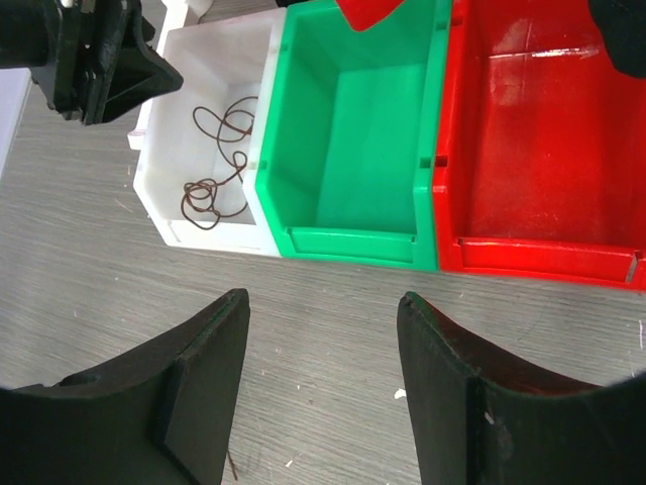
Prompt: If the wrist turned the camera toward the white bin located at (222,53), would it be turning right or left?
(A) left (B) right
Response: (A)

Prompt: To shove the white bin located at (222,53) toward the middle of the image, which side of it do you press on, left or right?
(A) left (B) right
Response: (A)

